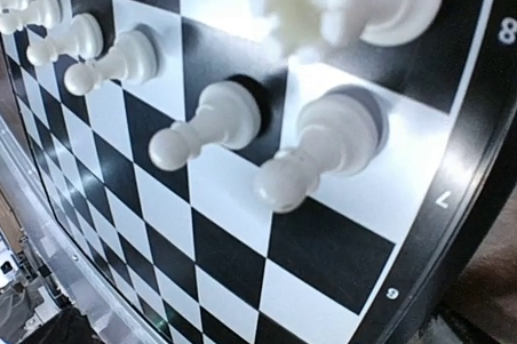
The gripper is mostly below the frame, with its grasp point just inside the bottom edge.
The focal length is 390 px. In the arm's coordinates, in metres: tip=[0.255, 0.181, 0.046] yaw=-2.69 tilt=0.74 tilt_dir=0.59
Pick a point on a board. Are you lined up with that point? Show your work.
Board: pixel (281, 305)
Where the gripper would land if it went straight down: (309, 280)
Offset right in the image: about -0.009 m
Offset up in the image: about -0.021 m
Image right, in the arm's axes = (cos(yaw), sin(yaw)) = (cos(-2.69), sin(-2.69)) = (-0.900, -0.436)
Image up, in the arm's axes = (-sin(yaw), cos(yaw)) = (0.436, -0.900)
Move = offset right * image right + offset up * image up = -0.009 * (-0.900, -0.436) + (-0.021) * (0.436, -0.900) = (-0.001, 0.023) m
Target = tip + move = (0.255, 0.181) + (-0.001, 0.023) = (0.254, 0.204) m
Length of the move = sqrt((-0.001)^2 + 0.023^2) = 0.023 m
Lined up (within 0.02 m)? 0.023 >= 0.02, so no
